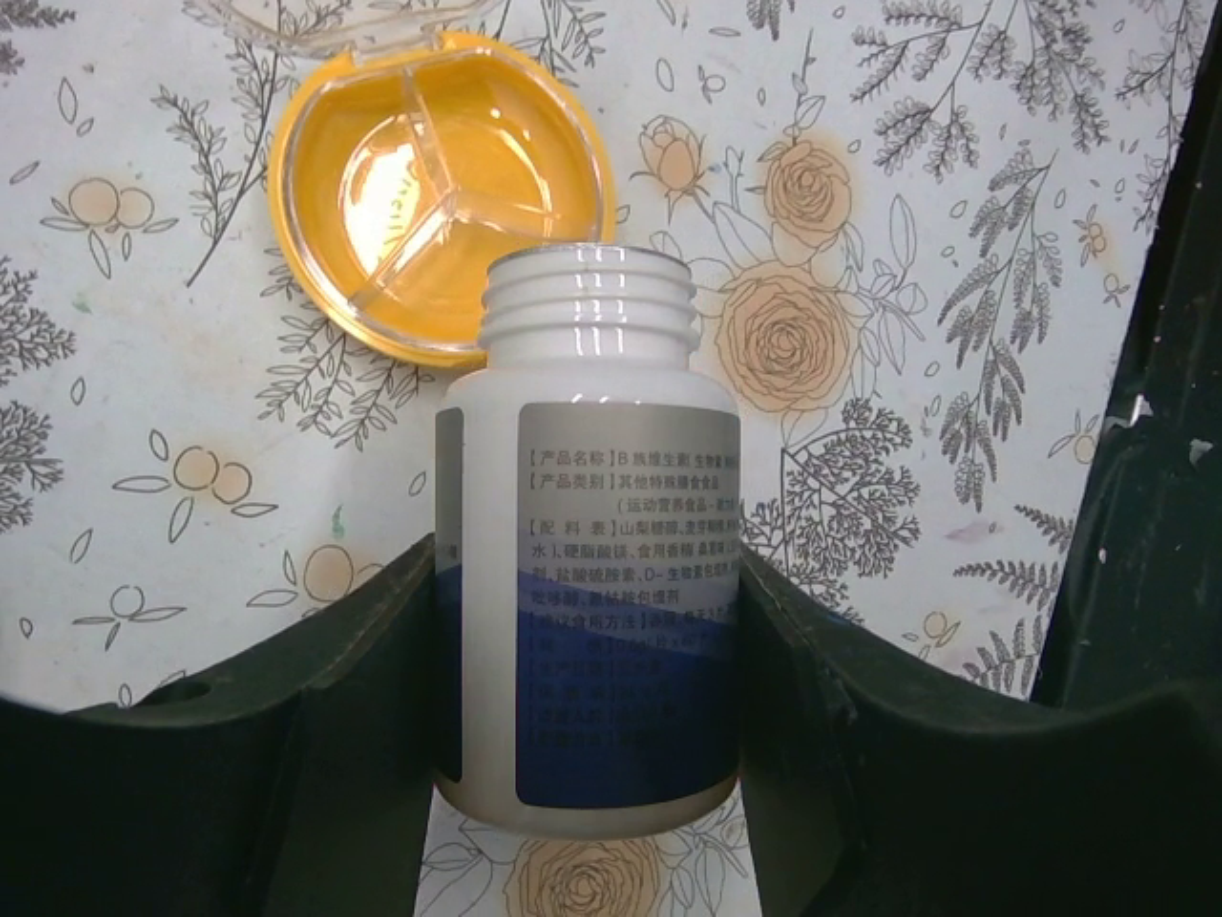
How long is the white pill bottle, as best you can tell?
Options: 0.9 in | 3.3 in | 1.7 in
=> 3.3 in
Does a 3 in opening suffice to grasp the white pill bottle across its width?
Options: No | Yes
=> Yes
What distance separates the white pill bottle from the camera?
Options: 6.7 in | 4.0 in | 11.3 in | 18.9 in
=> 4.0 in
